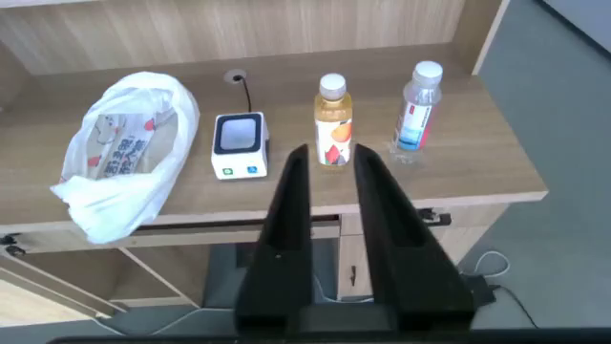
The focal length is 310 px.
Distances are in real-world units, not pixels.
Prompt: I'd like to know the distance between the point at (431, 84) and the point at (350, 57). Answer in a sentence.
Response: The Euclidean distance from the point at (431, 84) to the point at (350, 57) measures 16.2 in.

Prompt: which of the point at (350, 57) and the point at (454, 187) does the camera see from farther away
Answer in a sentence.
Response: Of the point at (350, 57) and the point at (454, 187), the more distant from the viewpoint is the point at (350, 57).

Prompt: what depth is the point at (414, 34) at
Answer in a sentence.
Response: The point at (414, 34) is at a depth of 31.9 in.

